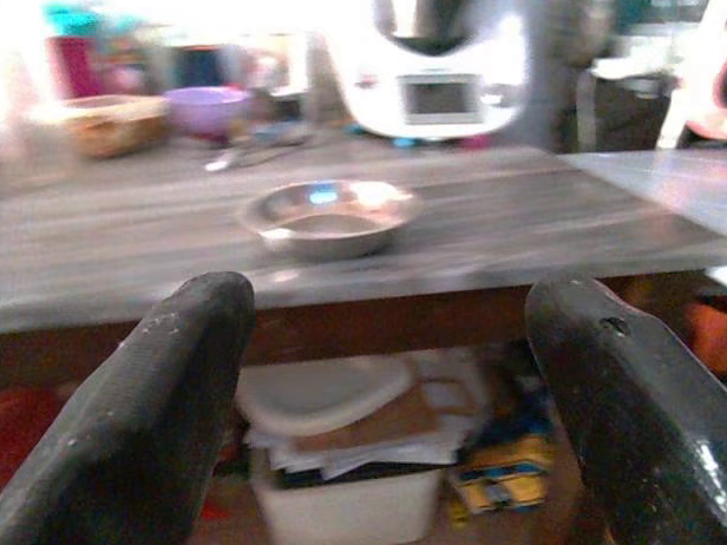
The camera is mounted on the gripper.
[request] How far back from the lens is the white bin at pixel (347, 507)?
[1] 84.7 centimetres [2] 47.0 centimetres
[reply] 1
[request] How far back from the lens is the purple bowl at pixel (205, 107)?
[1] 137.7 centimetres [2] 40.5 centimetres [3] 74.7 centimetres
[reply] 3
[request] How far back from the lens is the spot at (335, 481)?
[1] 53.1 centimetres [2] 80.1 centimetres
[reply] 2
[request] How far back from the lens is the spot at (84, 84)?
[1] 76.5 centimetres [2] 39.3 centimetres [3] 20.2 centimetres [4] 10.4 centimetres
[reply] 1
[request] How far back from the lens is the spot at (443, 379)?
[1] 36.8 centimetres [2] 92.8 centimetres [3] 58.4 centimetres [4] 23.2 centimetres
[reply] 2
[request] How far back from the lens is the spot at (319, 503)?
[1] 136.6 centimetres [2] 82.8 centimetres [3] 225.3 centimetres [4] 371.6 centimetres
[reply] 2
